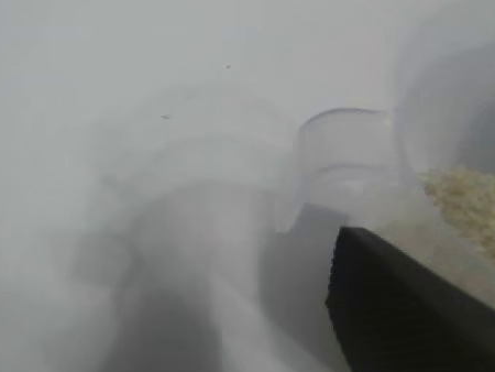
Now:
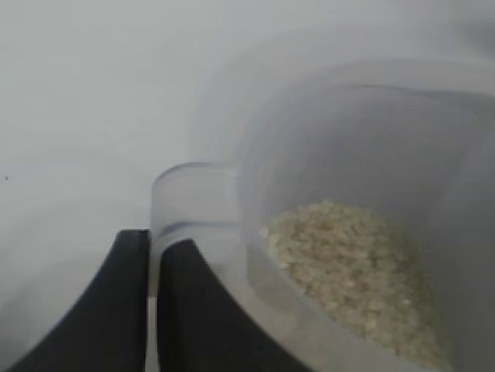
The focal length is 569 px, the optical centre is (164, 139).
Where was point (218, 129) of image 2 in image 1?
[445, 58]
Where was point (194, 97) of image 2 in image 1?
[424, 26]
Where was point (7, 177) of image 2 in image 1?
[241, 66]
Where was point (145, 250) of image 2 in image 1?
on the gripper
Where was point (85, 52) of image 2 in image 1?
out of view
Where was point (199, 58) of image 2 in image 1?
out of view
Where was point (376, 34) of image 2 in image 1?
out of view
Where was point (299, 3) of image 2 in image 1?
out of view
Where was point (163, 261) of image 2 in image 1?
on the gripper
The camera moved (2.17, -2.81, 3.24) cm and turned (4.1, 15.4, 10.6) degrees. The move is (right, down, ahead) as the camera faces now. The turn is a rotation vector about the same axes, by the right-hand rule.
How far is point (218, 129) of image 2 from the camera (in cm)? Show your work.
Same point in image 1: (445, 58)
Lens distortion: small
Corrected for the turn = (445, 58) rotated by (-4.1, -15.4, -10.6) degrees = (259, 72)
Parallax in y = 72 − 129 = -57 px
Pixels from centre = 72 − 139 = -67 px
Depth = (focal length × move down − pixels from centre × move ahead) / parallax = (569 × (-2.81) − (-67) × 3.24) / (-57) = (-1598.89 − (-217.08)) / (-57) = -1381.81 / (-57) = 24.2 cm
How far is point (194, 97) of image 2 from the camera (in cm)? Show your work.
Same point in image 1: (424, 26)
Lens distortion: small
Corrected for the turn = (424, 26) rotated by (-4.1, -15.4, -10.6) degrees = (236, 46)
Parallax in y = 46 − 97 = -51 px
Pixels from centre = 46 − 139 = -93 px
Depth = (focal length × move down − pixels from centre × move ahead) / parallax = (569 × (-2.81) − (-93) × 3.24) / (-51) = (-1598.89 − (-301.32)) / (-51) = -1297.57 / (-51) = 25.4 cm
